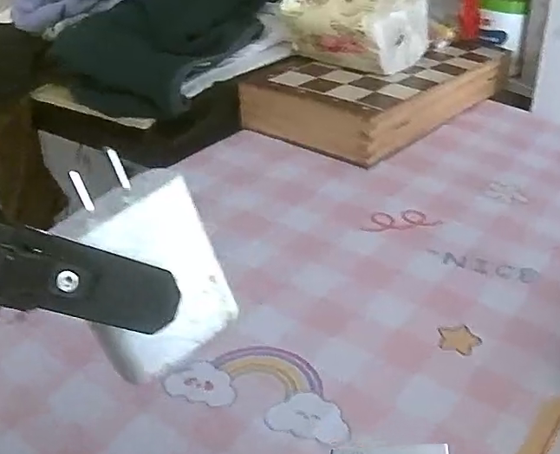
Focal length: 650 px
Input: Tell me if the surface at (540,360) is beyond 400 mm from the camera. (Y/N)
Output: N
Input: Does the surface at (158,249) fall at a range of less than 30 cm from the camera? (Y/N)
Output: Y
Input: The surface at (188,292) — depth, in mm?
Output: Roughly 187 mm.
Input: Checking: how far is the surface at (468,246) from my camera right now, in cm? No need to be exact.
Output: Somewhere near 44 cm.
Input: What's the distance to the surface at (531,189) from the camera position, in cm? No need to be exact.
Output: I'd estimate 51 cm.
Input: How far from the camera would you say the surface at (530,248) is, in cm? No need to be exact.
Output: Approximately 44 cm.
